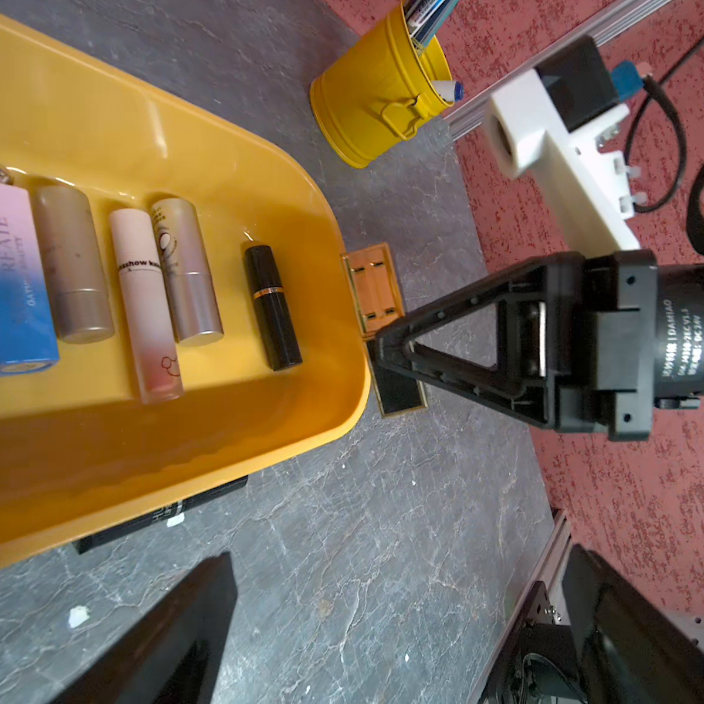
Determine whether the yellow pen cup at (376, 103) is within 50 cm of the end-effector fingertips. Yes.
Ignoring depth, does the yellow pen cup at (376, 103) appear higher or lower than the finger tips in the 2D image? Higher.
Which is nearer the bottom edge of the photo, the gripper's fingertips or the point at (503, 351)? The gripper's fingertips.
